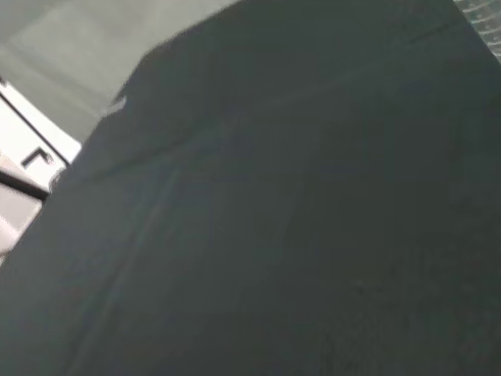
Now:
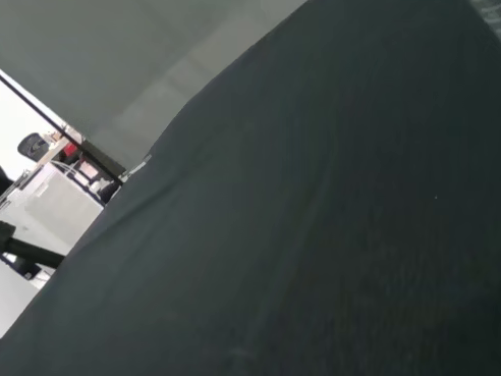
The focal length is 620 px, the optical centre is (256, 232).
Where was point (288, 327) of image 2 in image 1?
[397, 266]
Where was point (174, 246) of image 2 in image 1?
[225, 195]
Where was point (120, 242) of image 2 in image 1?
[138, 183]
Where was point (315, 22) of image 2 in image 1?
[309, 7]
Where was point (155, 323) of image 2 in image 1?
[240, 257]
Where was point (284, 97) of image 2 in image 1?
[302, 77]
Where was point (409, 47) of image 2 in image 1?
[437, 65]
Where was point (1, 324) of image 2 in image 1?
out of view
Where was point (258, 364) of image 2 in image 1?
[378, 289]
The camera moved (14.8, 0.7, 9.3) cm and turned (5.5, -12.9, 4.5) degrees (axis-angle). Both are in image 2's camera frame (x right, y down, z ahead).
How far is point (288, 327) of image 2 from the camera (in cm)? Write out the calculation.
Same point in image 1: (397, 266)
Lens distortion: small
Corrected for the turn = (397, 266) rotated by (-5.5, 12.9, -4.5) degrees = (562, 314)
Disparity in x = 562 - 288 = 274 px
Pixels from centre = 562 - 256 = 306 px
Depth = (focal length · move right - pixels from centre · move ahead) / disparity = (620 · 14.8 - 306 · 9.3) / 274 = (9176 - 2845.8) / 274 = 6330.2 / 274 = 23.1 cm
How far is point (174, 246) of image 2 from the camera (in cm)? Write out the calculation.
Same point in image 1: (225, 195)
Lens distortion: small
Corrected for the turn = (225, 195) rotated by (-5.5, 12.9, -4.5) degrees = (365, 252)
Disparity in x = 365 - 174 = 191 px
Pixels from centre = 365 - 256 = 109 px
Depth = (focal length · move right - pixels from centre · move ahead) / disparity = (620 · 14.8 - 109 · 9.3) / 191 = (9176 - 1013.7) / 191 = 8162.3 / 191 = 42.7 cm
